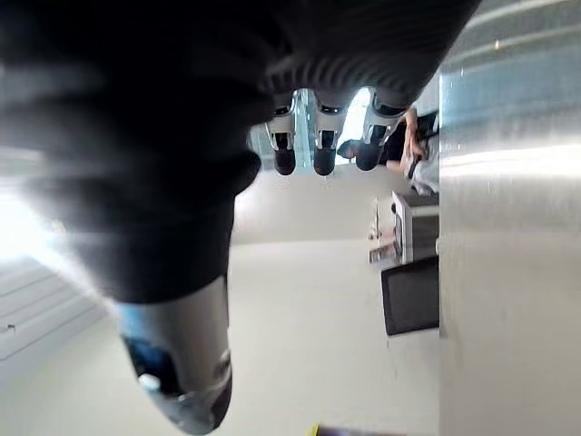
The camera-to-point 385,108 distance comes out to 11.8 cm.
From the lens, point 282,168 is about 19.1 cm away.
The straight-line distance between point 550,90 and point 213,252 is 29.6 cm.
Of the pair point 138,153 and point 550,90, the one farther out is point 550,90.
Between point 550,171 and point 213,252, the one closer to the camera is point 213,252.
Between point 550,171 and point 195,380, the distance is 29.9 cm.
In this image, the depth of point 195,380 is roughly 7.4 cm.
